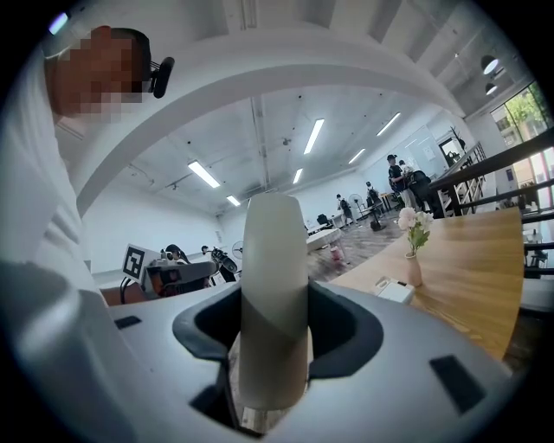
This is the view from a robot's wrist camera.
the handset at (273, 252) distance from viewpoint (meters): 0.083
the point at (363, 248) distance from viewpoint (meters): 2.717
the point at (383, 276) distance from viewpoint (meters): 0.496
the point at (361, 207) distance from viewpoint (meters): 5.523
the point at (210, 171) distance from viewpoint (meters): 3.365
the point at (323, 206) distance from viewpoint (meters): 5.743
